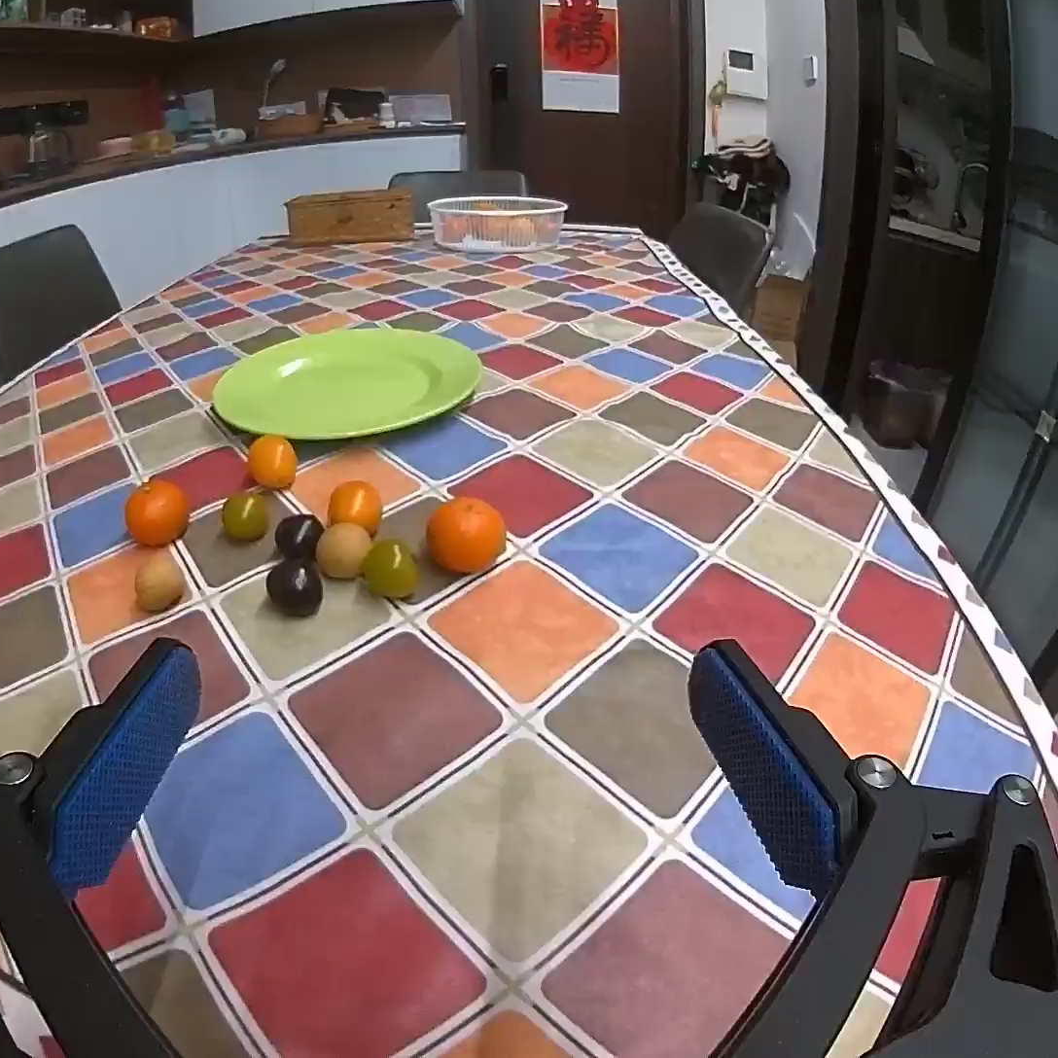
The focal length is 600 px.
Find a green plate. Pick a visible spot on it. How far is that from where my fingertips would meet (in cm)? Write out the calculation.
Where the fingertips would meet: pixel (449, 629), depth ≈ 12.9 cm
Green plate: pixel (340, 384), depth ≈ 50.3 cm
Forward = object depth − fingertip depth = 50.3 − 12.9 = 37.4 cm
Right of the fingertips ≈ -8.9 cm
Down from the fingertips ≈ -10.4 cm
Straight-line distance = √(forward² + right² + down²) = √(37.4² + (-8.9)² + (-10.4)²) = 39.8 cm
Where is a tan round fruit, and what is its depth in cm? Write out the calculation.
Pixel: (346, 542)
Edge pixels: (329, 576), (355, 522)
Apparent span = √((355 − 329)² + (576 − 522)²) = 60 px
Real span ≈ 3.0 cm
Depth = focal length × real span ÷ apparent span = 600 × 3.0 ÷ 60 = 30.0 cm
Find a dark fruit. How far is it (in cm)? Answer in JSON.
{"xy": [292, 585], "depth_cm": 27.3}
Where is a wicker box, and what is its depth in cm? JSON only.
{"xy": [368, 213], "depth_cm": 110.9}
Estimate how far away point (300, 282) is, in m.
0.86
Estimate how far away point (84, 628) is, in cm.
26.5
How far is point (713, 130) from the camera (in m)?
2.01
